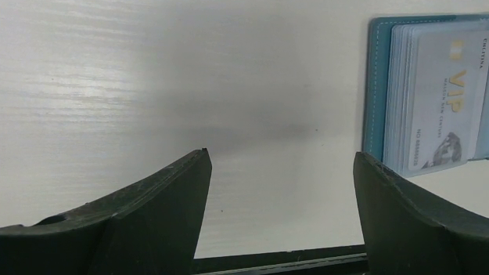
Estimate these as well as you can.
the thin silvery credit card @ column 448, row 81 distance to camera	206 mm
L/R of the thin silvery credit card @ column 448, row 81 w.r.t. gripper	right
